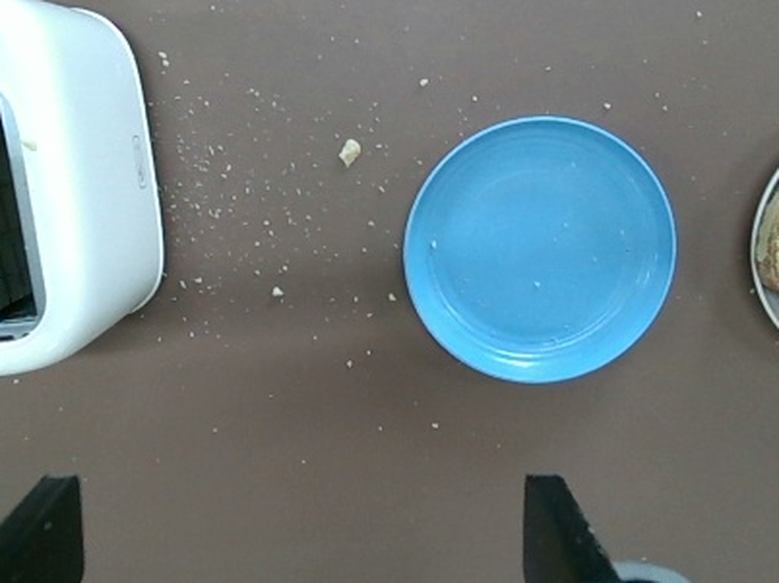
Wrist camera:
Splitting the image down the middle, would the right piece hold more or less of the toaster than the left piece?
[A] less
[B] more
A
When packing items in order from the camera's right side to its left side, would the gripper be packed before the toaster?
[A] no
[B] yes
B
